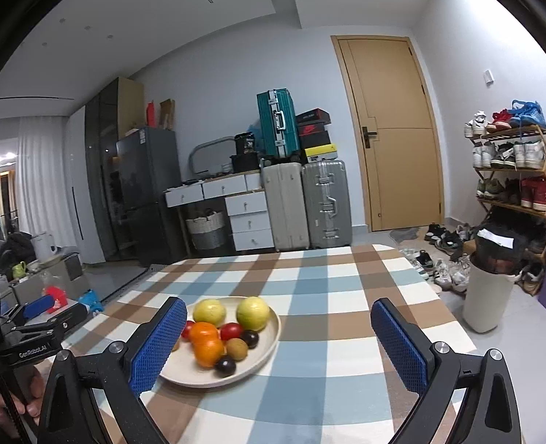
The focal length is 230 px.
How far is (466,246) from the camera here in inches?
38.24

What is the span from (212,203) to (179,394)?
2.220m

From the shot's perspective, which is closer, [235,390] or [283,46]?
[235,390]

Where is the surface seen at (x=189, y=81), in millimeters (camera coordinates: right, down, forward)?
(-996, -1699, 2175)

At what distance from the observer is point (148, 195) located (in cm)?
197.8

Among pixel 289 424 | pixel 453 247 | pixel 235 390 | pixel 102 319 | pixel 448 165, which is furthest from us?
pixel 448 165

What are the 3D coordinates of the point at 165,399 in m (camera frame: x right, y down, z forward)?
(-0.128, 0.202, 0.177)

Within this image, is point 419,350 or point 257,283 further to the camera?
point 257,283

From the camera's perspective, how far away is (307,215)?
5.821 ft

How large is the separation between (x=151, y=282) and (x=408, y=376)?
0.638m

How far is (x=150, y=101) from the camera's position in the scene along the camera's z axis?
2318 mm

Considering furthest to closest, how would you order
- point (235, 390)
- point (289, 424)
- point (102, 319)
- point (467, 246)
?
1. point (467, 246)
2. point (102, 319)
3. point (235, 390)
4. point (289, 424)

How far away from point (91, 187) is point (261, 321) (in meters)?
3.139

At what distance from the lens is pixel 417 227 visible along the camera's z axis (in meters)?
2.027

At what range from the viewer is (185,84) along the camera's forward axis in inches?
86.23

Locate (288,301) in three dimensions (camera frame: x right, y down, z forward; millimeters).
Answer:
(26, 140, 377)

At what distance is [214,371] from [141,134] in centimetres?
230.8

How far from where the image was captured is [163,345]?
76 millimetres

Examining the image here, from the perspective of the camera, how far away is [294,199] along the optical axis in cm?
175.2

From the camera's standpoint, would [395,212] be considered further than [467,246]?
Yes

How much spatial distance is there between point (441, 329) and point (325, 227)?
1529mm

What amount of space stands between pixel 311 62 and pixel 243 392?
8.403ft

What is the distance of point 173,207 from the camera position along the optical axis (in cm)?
219.0
